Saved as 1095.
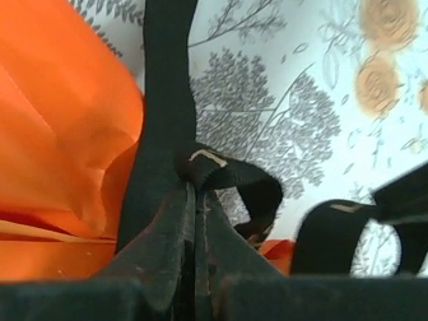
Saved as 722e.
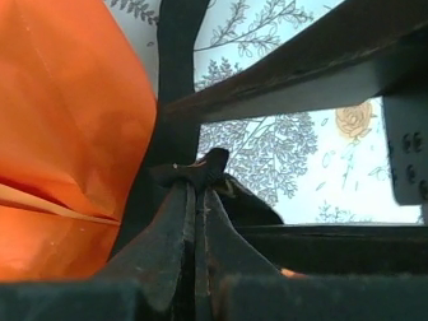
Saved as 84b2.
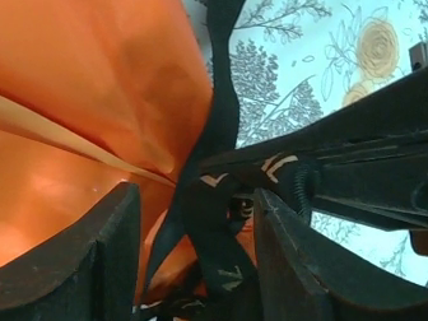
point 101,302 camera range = 8.9 centimeters
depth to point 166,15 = 18.5 centimeters
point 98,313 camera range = 8.6 centimeters
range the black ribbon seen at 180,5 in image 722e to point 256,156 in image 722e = 8.9 centimeters
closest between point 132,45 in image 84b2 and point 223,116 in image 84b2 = point 132,45 in image 84b2
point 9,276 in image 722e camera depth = 17.8 centimeters
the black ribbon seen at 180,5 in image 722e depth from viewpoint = 24.3 centimeters
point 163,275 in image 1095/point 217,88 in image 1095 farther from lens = point 217,88 in image 1095
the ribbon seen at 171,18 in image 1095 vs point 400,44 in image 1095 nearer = the ribbon seen at 171,18 in image 1095
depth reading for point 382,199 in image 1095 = 17.1 centimeters
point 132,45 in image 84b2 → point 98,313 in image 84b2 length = 11.3 centimeters
